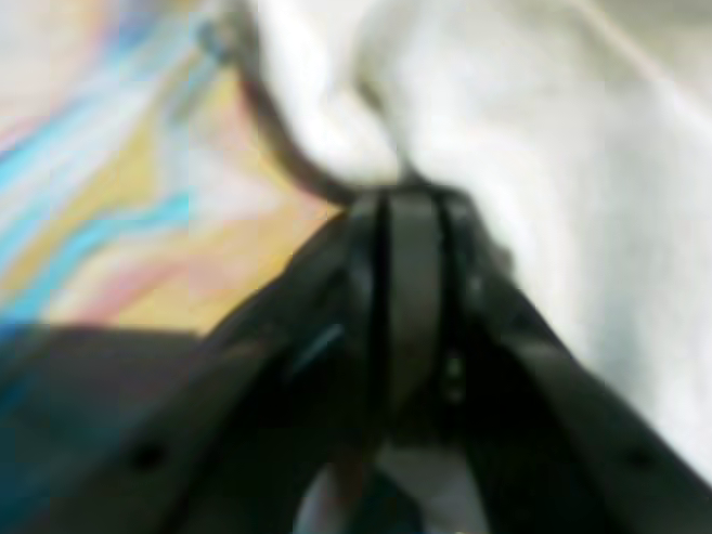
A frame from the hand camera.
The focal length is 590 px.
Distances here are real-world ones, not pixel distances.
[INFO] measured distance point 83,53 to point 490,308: 76mm
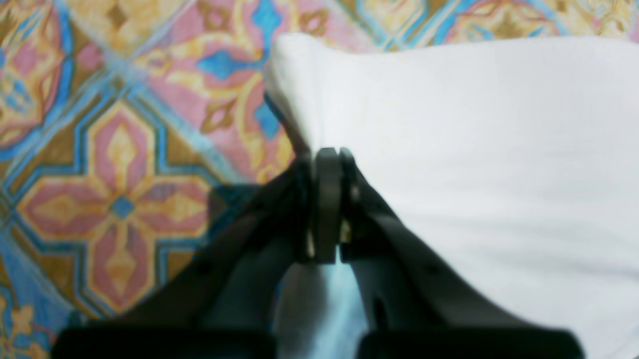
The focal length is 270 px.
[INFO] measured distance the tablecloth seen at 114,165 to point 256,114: 65mm
